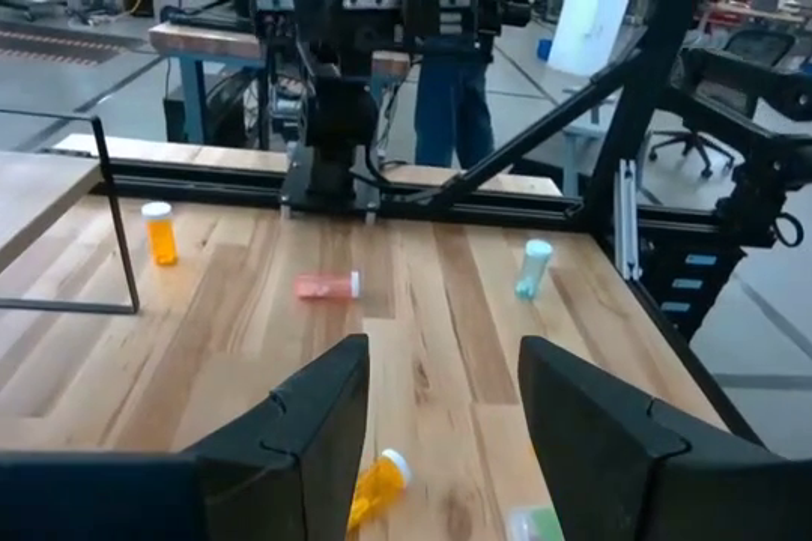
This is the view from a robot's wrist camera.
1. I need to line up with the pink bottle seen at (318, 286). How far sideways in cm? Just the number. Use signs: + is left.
10.5
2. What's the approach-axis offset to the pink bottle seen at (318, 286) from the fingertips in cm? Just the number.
36.7
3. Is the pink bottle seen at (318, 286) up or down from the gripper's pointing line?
down
